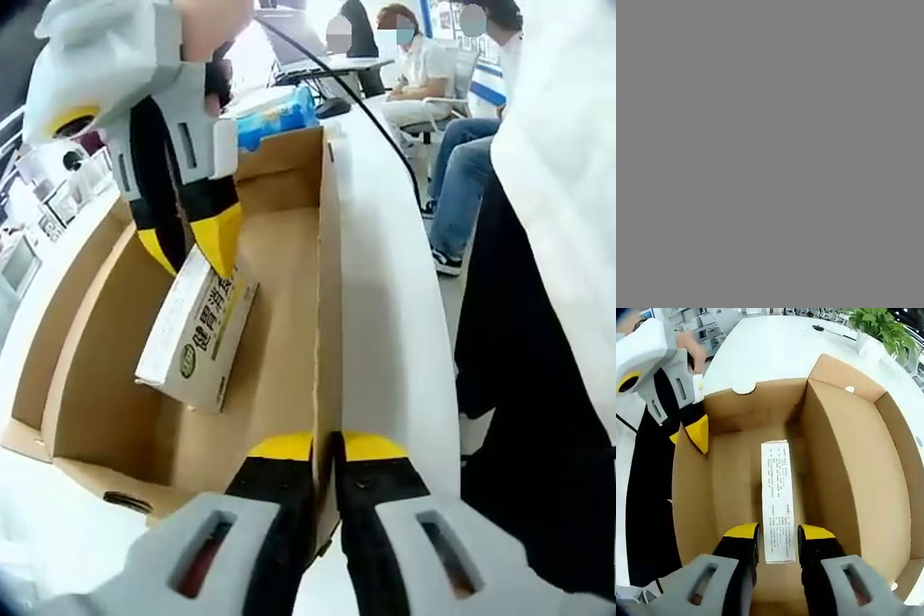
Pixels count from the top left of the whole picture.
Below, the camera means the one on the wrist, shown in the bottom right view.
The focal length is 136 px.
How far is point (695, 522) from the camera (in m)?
0.119
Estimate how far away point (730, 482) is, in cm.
18.7
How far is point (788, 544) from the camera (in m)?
0.107
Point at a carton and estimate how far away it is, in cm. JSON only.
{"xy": [776, 494], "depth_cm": 12.2}
